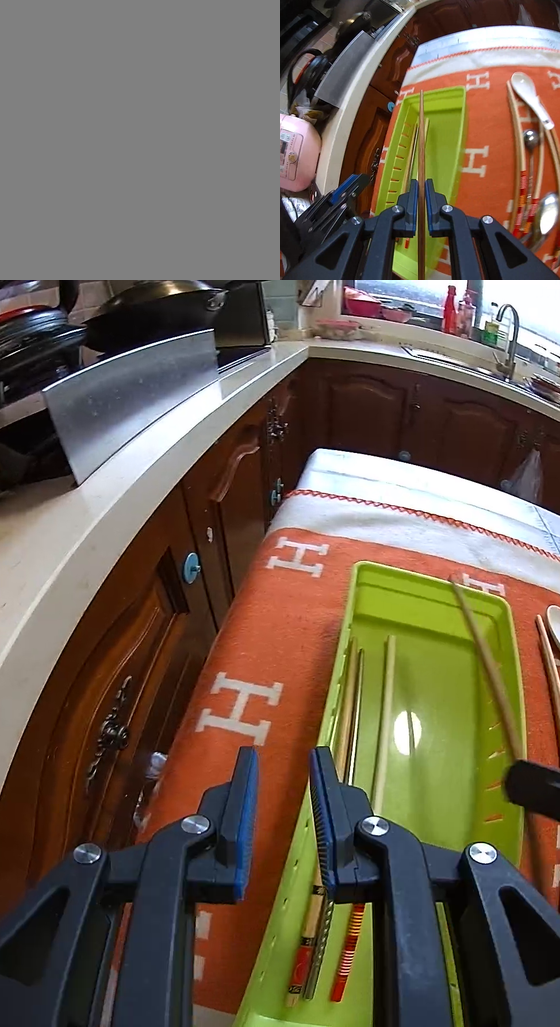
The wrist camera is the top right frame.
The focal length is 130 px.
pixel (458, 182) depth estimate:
16.5 cm
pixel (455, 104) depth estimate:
20.7 cm
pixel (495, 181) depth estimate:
14.9 cm
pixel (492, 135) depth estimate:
17.1 cm
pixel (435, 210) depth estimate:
7.5 cm
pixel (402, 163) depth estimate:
22.8 cm
